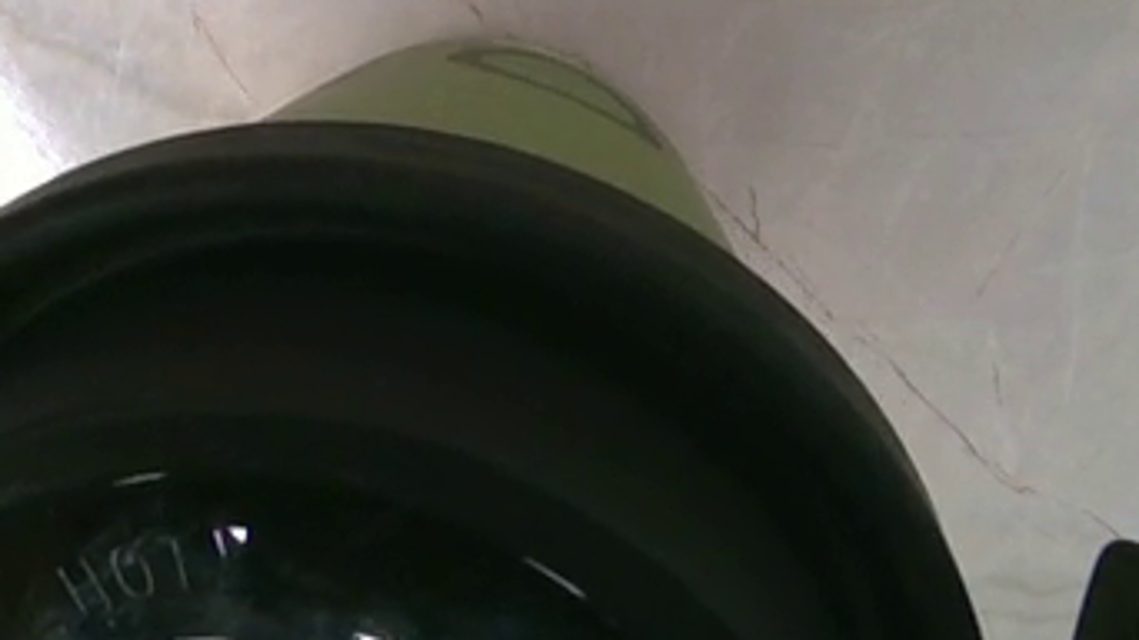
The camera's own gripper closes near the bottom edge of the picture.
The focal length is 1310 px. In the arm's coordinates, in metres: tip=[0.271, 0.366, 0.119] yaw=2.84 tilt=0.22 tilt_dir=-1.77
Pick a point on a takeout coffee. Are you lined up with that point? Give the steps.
Takeout coffee: at (364, 428)
Where the gripper would land: (431, 621)
Offset right in the picture ≈ -0.003 m
Offset up in the picture ≈ 0.024 m
Picture right, in the arm's axes = (cos(yaw), sin(yaw)) = (cos(2.84), sin(2.84)) = (-0.955, 0.297)
Picture up, in the arm's axes = (-sin(yaw), cos(yaw)) = (-0.297, -0.955)
Move = offset right * picture right + offset up * picture up = -0.003 * (-0.955, 0.297) + 0.024 * (-0.297, -0.955) = (-0.004, -0.024) m
New position = tip + move = (0.271, 0.366) + (-0.004, -0.024) = (0.267, 0.342) m
Distance to move = sqrt((-0.004)^2 + (-0.024)^2) = 0.024 m
Lined up (within 0.02 m)? 0.024 >= 0.02, so no
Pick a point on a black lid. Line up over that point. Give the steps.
Black lid: at (364, 591)
Where the gripper would land: (431, 621)
Offset right in the picture ≈ -0.003 m
Offset up in the picture ≈ 0.014 m
Picture right, in the arm's axes = (cos(yaw), sin(yaw)) = (cos(2.84), sin(2.84)) = (-0.955, 0.297)
Picture up, in the arm's axes = (-sin(yaw), cos(yaw)) = (-0.297, -0.955)
Move = offset right * picture right + offset up * picture up = -0.003 * (-0.955, 0.297) + 0.014 * (-0.297, -0.955) = (-0.001, -0.014) m
New position = tip + move = (0.271, 0.366) + (-0.001, -0.014) = (0.270, 0.352) m
Distance to move = sqrt((-0.001)^2 + (-0.014)^2) = 0.014 m
Lined up to begin with (within 0.02 m)? 0.014 < 0.02, so yes
